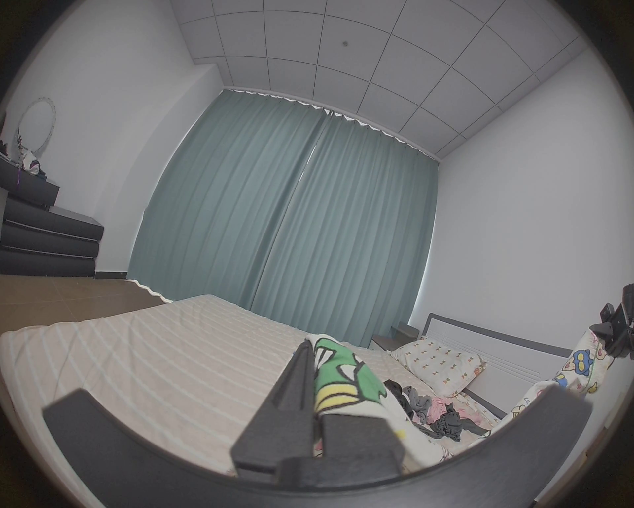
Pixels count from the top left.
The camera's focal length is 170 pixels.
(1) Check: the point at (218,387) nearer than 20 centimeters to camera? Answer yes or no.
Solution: No.
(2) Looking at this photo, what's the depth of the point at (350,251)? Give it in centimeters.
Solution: The point at (350,251) sits about 169.1 centimeters away.
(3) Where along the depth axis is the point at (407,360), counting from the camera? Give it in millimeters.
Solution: It's roughly 1061 millimeters from the lens.
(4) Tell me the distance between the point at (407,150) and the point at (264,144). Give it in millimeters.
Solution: ~1846 millimeters
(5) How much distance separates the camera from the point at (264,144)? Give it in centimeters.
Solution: Approximately 170.1 centimeters.
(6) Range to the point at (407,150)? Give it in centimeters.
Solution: Around 191.5 centimeters.
